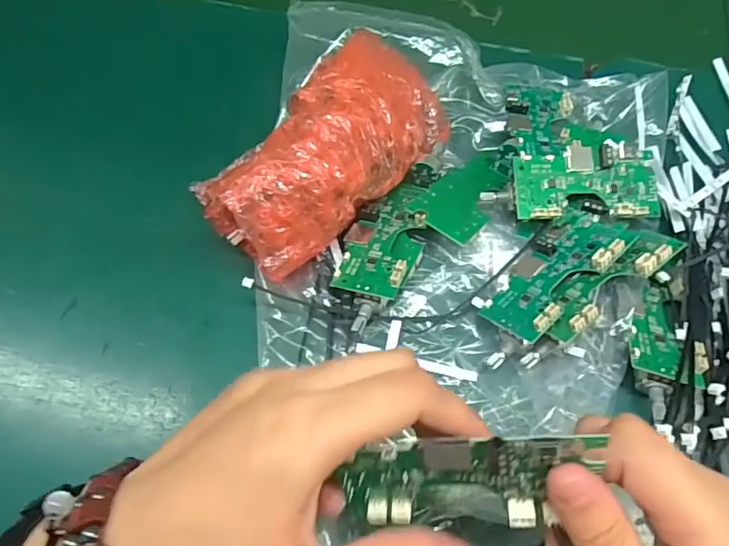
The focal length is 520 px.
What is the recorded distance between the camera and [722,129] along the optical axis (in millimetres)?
345

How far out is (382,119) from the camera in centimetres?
29.6

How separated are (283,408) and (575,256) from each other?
0.191 m

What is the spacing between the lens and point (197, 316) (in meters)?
0.291

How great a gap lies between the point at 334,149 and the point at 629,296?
174mm

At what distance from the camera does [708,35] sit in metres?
0.408

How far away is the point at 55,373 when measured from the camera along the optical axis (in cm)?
27.8

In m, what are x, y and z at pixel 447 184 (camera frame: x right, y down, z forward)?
(0.050, -0.053, 0.312)

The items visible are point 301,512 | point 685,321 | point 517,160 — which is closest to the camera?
point 301,512

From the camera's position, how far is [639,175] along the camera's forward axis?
30.1 centimetres

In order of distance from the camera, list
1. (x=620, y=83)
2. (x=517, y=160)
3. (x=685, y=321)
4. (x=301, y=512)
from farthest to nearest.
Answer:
(x=620, y=83) > (x=517, y=160) > (x=685, y=321) > (x=301, y=512)

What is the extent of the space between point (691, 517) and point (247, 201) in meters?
0.218

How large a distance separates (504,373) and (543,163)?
4.78 inches

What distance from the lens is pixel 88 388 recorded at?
0.274 metres

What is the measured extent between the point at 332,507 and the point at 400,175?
19.3 cm

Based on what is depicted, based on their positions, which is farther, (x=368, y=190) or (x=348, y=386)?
(x=368, y=190)

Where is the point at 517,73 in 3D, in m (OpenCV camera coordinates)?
(0.103, -0.134, 0.349)

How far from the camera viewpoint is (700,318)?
0.272 m

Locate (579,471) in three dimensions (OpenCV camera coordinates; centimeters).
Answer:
(6.4, 5.9, 15.4)

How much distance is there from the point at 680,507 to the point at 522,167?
195 millimetres

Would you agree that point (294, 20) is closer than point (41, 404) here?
No

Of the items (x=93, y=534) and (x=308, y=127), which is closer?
(x=93, y=534)

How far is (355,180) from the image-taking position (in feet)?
0.958
